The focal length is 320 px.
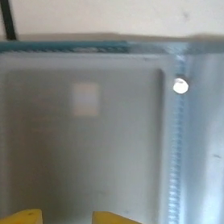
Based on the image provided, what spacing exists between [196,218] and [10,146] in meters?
0.078

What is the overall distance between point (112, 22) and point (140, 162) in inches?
2.10

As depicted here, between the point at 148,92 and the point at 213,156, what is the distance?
0.037m

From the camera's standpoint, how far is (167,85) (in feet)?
0.408

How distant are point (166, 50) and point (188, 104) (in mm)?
22

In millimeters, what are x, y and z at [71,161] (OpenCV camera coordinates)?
(-15, 18, 117)

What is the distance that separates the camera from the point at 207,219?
0.134 metres

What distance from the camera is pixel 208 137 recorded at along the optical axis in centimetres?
13.1

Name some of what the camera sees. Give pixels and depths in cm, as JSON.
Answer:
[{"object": "grey card", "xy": [81, 148], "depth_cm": 11.8}]

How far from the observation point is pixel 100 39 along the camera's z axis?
0.113 meters

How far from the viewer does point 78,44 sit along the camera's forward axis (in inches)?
4.35

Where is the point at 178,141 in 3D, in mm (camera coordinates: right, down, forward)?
(25, 11, 128)

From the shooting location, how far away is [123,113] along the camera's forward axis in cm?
12.0

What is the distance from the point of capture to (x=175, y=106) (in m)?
0.126

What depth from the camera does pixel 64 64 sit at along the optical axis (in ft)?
0.363
